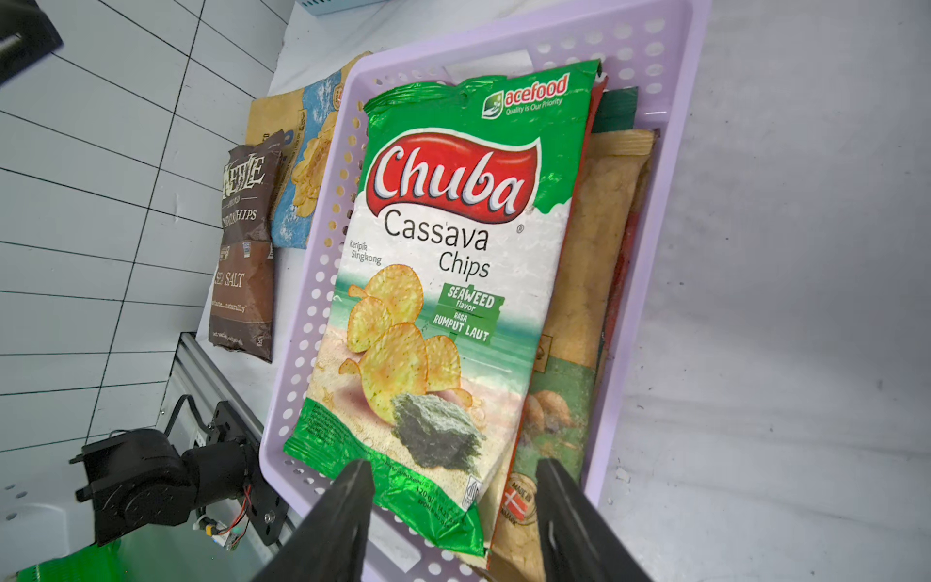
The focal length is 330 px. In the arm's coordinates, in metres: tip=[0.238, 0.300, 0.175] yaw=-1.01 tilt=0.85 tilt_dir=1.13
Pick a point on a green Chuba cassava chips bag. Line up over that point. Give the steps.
Green Chuba cassava chips bag: at (470, 168)
Spot straight below the gripper: (558, 423)
Offset right in the picture ≈ -0.041 m
Offset up in the picture ≈ 0.151 m
Picture right, in the arm's axes = (cos(yaw), sin(yaw)) = (cos(-1.01), sin(-1.01)) = (0.532, -0.847)
Picture up, in the arm's axes = (-sin(yaw), cos(yaw)) = (0.847, 0.532)
Move = offset right × picture right + offset up × picture up = -0.041 × (0.532, -0.847) + 0.151 × (0.847, 0.532) = (0.106, 0.115) m
New position = tip + move = (0.238, 0.300) + (0.106, 0.115) = (0.344, 0.415) m
Distance to move = √(0.106² + 0.115²) = 0.156 m
Lined up before moving (within 0.02 m)? 0.156 ≥ 0.02, so no
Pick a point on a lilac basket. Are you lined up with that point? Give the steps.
Lilac basket: at (645, 37)
Spot straight below the gripper: (558, 423)
Offset right in the picture ≈ 0.065 m
Offset up in the picture ≈ 0.196 m
Picture right, in the arm's axes = (cos(yaw), sin(yaw)) = (cos(-1.01), sin(-1.01)) = (0.532, -0.847)
Picture up, in the arm's axes = (-sin(yaw), cos(yaw)) = (0.847, 0.532)
Move = offset right × picture right + offset up × picture up = 0.065 × (0.532, -0.847) + 0.196 × (0.847, 0.532) = (0.201, 0.049) m
New position = tip + move = (0.238, 0.300) + (0.201, 0.049) = (0.439, 0.349) m
Distance to move = √(0.201² + 0.049²) = 0.207 m
Lined up (within 0.02 m)? 0.207 ≥ 0.02, so no
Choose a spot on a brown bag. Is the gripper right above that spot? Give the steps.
Brown bag: at (244, 280)
Spot straight below the gripper: (558, 423)
Offset right in the picture ≈ -0.400 m
Offset up in the picture ≈ 0.133 m
Picture right, in the arm's axes = (cos(yaw), sin(yaw)) = (cos(-1.01), sin(-1.01)) = (0.532, -0.847)
Picture up, in the arm's axes = (-sin(yaw), cos(yaw)) = (0.847, 0.532)
Move = offset right × picture right + offset up × picture up = -0.400 × (0.532, -0.847) + 0.133 × (0.847, 0.532) = (-0.100, 0.410) m
New position = tip + move = (0.238, 0.300) + (-0.100, 0.410) = (0.138, 0.710) m
Distance to move = √((-0.100)² + 0.410²) = 0.422 m
Lined up (within 0.02 m)? 0.422 ≥ 0.02, so no
